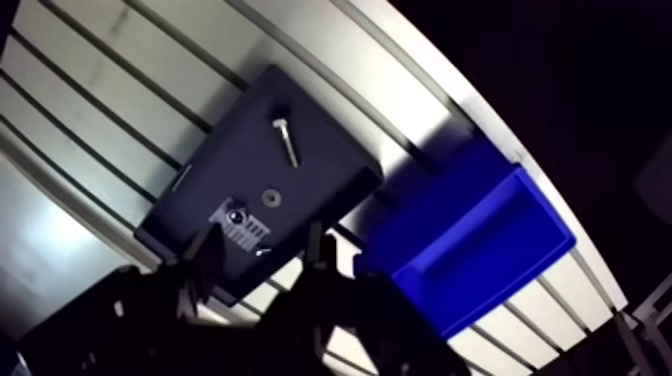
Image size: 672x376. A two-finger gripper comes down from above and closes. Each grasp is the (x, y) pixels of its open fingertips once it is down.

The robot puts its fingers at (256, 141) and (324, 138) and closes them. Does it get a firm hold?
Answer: Yes

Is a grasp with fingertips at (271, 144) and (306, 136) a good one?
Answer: Yes

